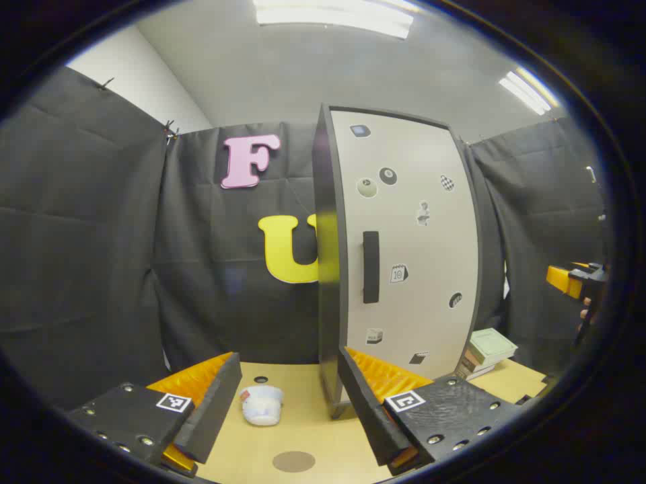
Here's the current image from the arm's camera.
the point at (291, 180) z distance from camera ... 96 centimeters.
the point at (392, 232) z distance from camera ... 43 centimeters.
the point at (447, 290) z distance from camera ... 45 centimeters.
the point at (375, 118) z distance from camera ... 46 centimeters.
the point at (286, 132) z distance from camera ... 99 centimeters.
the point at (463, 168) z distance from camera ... 49 centimeters.
